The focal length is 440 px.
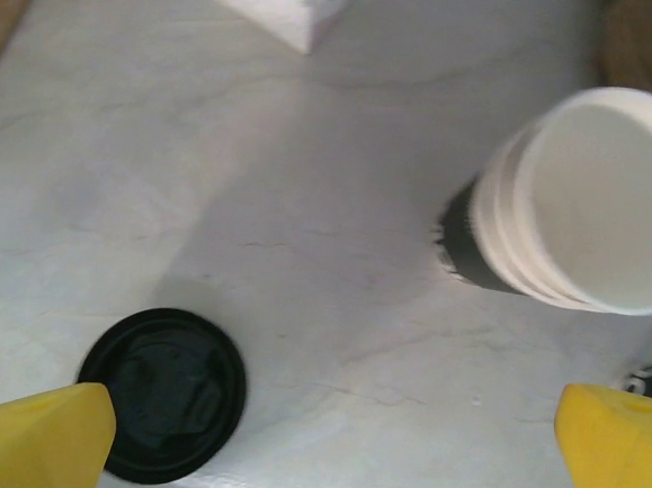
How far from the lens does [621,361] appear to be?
12.11 inches

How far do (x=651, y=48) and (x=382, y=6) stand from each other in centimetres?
17.5

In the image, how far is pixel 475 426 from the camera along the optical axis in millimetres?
292

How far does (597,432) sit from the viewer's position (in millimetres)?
79

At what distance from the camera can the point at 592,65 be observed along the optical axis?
334mm

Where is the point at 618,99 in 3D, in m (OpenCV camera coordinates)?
(0.117, -0.058, 0.173)

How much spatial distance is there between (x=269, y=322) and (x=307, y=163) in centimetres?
10.9

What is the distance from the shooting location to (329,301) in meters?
0.292

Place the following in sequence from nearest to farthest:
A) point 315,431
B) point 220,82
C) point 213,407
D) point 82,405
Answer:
point 82,405
point 213,407
point 315,431
point 220,82

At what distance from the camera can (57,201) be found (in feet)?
0.924

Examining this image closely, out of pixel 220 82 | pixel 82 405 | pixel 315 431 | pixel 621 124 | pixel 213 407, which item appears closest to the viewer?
pixel 82 405

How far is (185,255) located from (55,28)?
177mm

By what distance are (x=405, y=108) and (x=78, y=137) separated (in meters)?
0.222

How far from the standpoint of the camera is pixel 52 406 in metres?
0.079

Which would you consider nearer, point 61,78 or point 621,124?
point 621,124

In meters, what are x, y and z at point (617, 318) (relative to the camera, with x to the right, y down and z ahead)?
(0.209, 0.054, 0.311)

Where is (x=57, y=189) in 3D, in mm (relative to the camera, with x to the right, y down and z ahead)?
(-172, -35, 283)

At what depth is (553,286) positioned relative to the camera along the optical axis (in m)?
0.168

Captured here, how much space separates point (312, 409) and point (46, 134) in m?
0.248

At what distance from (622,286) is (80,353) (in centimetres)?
29.4

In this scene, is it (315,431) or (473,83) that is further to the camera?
(473,83)

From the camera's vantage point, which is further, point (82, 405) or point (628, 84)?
point (628, 84)

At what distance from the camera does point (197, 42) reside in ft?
0.997
